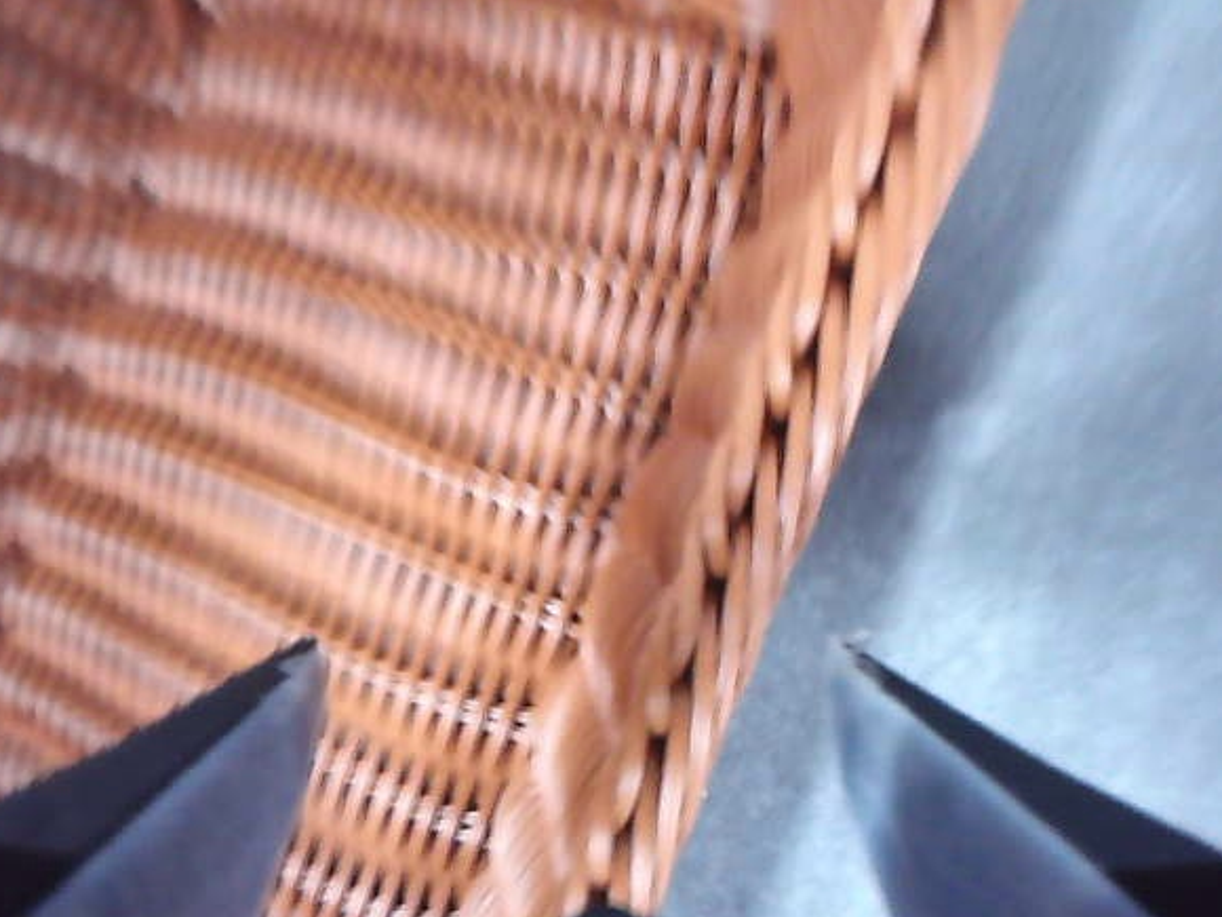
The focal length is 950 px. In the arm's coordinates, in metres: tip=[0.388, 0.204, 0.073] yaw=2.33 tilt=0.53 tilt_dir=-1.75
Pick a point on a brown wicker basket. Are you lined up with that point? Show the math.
Brown wicker basket: at (435, 323)
Spot straight below the gripper: (600, 660)
Gap right in the picture ≈ -0.050 m
Gap up in the picture ≈ 0.060 m
Picture right, in the arm's axes = (cos(yaw), sin(yaw)) = (cos(2.33), sin(2.33)) = (-0.688, 0.725)
Picture up, in the arm's axes = (-sin(yaw), cos(yaw)) = (-0.725, -0.688)
Move = gap right · picture right + gap up · picture up = -0.050 · (-0.688, 0.725) + 0.060 · (-0.725, -0.688) = (-0.009, -0.078) m
New position = tip + move = (0.388, 0.204) + (-0.009, -0.078) = (0.379, 0.126) m
Length of the move = √((-0.009)² + (-0.078)²) = 0.079 m
Lined up (within 0.02 m)? 0.079 ≥ 0.02, so no
